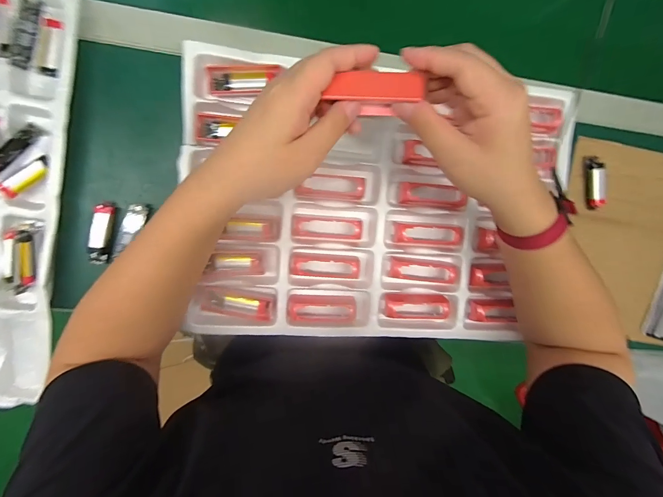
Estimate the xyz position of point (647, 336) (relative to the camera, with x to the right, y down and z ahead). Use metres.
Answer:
(0.444, 0.123, 0.461)

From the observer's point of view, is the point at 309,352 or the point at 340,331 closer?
the point at 340,331

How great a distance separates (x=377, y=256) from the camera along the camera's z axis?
0.389 meters

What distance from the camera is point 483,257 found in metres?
0.423

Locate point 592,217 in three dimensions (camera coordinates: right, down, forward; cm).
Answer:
(37.3, -4.5, 47.0)

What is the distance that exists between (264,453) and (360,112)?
1.055 feet

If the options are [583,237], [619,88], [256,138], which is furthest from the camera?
[619,88]

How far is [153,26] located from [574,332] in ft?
1.859

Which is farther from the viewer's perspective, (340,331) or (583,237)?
(583,237)

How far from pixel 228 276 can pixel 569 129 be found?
0.442 m

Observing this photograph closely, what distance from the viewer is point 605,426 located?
10.56 inches

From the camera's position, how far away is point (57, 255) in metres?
0.358

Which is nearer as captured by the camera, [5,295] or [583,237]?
[5,295]

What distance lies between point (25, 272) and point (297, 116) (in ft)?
1.135

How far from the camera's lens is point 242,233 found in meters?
0.373

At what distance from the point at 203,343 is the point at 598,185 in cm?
63.8

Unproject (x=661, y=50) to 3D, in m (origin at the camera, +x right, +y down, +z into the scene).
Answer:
(0.577, -0.346, 0.575)

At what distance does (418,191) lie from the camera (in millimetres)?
432

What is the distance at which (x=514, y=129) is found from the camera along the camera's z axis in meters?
0.232

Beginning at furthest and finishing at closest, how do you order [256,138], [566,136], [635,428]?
[566,136], [635,428], [256,138]

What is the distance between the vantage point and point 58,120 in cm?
33.9

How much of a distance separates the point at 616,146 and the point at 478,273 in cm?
25.4

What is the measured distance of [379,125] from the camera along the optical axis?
0.371 metres
